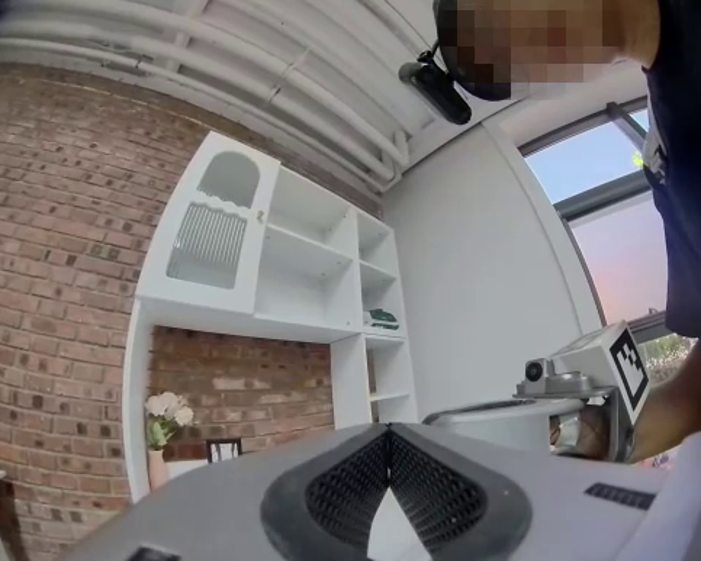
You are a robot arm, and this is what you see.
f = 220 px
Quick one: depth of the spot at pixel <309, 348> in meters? Maybe 1.044 meters.
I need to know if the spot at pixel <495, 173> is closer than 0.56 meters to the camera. no
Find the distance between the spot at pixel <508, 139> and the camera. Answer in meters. I'd say 1.179 meters.
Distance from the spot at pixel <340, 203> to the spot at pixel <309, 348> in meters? About 0.751 meters.
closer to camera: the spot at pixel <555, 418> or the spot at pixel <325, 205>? The spot at pixel <555, 418>.
